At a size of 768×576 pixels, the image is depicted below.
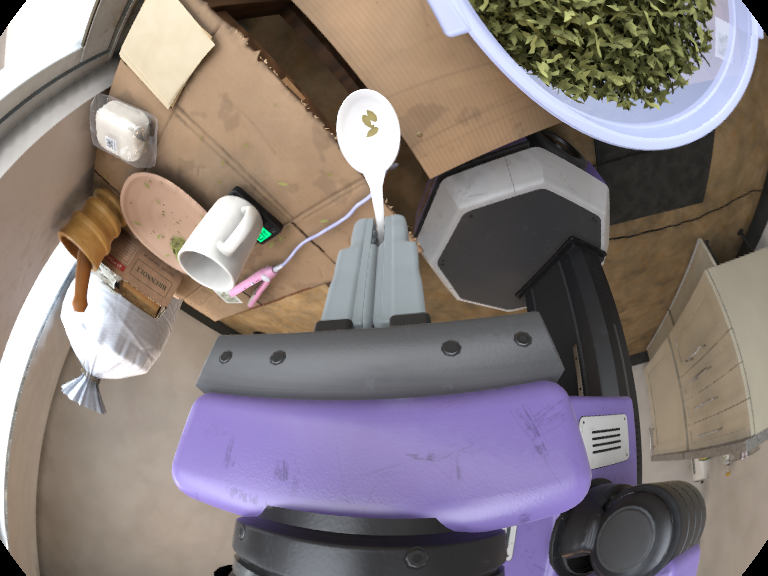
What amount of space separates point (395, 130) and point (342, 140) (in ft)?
0.092

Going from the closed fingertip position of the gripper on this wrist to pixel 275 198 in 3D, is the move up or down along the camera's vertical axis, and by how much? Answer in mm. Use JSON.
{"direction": "up", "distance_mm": 87}

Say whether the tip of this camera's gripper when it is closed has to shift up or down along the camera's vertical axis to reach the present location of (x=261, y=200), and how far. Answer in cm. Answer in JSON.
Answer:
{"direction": "up", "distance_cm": 8.7}

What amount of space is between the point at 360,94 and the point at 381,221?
69mm

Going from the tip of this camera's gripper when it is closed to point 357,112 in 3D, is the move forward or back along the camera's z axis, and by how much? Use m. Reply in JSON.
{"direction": "back", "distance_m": 0.027}

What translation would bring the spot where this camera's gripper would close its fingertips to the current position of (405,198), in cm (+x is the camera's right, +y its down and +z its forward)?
(6.4, -24.0, 64.3)

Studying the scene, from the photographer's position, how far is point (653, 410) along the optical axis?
1.094 meters

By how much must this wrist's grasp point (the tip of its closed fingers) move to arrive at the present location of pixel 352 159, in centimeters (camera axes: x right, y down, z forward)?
(-1.6, -4.1, -1.7)

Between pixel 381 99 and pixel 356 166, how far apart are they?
0.126ft

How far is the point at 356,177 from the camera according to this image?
28.4 centimetres

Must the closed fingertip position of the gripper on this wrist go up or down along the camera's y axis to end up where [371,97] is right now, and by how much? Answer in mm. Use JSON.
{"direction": "up", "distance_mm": 69}

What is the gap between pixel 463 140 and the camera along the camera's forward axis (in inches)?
14.40

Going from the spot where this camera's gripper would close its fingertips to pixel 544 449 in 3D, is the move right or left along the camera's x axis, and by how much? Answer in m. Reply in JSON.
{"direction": "right", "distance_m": 0.030}

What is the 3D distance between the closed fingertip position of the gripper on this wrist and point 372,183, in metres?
0.031

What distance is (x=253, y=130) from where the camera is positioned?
0.792 ft

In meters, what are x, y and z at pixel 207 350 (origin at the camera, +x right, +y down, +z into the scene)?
(-1.303, 0.461, 1.721)

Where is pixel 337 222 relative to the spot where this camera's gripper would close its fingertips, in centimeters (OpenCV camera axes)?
(-5.8, -5.5, 18.7)

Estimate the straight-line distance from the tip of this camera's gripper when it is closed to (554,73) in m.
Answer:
0.212

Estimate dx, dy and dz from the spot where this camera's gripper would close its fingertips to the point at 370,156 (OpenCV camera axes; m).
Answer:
(-0.007, -0.043, -0.014)

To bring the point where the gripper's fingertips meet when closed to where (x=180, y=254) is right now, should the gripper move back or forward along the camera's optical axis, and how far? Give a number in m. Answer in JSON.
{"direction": "forward", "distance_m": 0.100}
